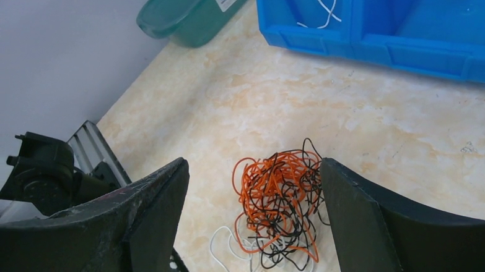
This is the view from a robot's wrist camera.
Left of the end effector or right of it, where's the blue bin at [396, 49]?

For the blue bin at [396, 49], it's right.

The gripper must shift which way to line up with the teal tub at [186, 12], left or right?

left

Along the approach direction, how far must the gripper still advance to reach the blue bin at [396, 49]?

The blue bin at [396, 49] is 15.1 centimetres ahead.

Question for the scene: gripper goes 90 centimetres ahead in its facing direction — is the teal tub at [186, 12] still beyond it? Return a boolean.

False

